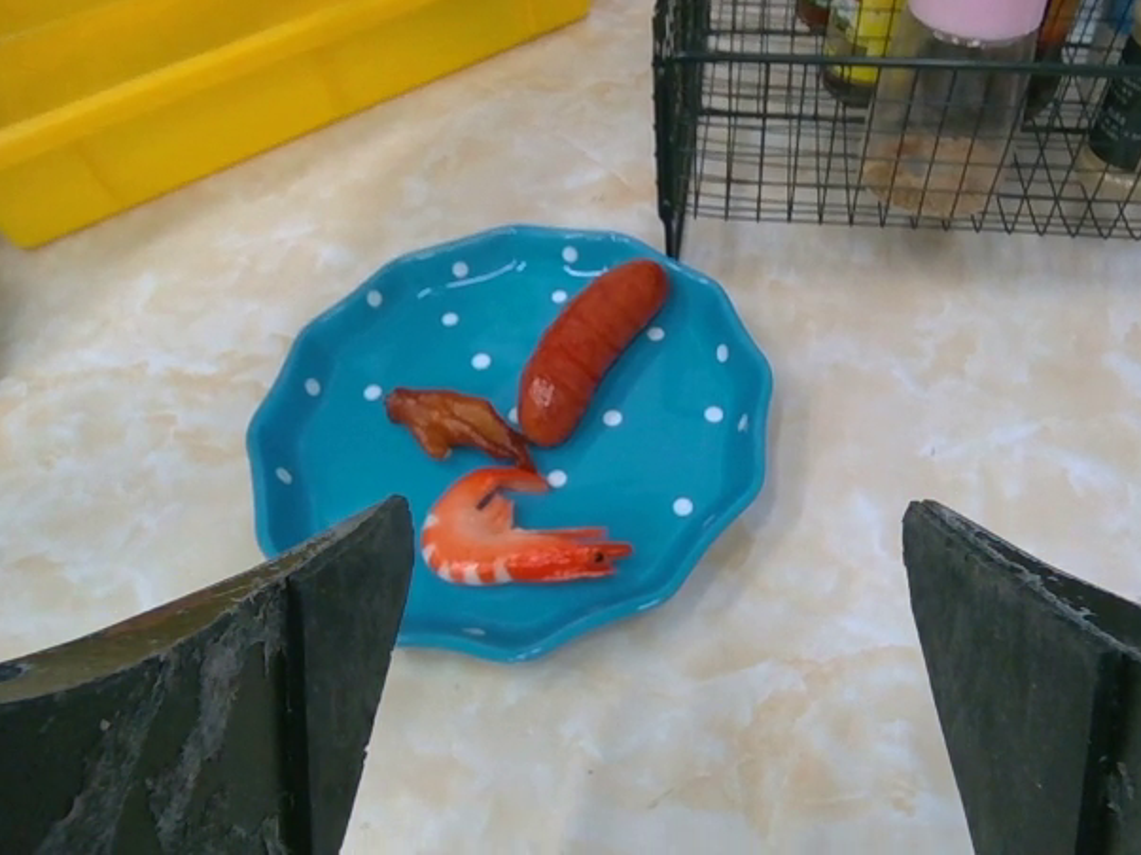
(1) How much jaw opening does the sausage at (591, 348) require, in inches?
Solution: 1.1
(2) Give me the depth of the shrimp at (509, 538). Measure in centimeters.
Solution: 28.2
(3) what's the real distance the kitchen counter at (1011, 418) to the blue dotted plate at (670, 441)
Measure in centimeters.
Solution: 13.9
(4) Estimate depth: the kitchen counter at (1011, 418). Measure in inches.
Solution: 13.0
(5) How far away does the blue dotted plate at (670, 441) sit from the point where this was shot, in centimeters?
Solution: 31.7
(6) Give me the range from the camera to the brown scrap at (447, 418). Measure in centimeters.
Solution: 30.4
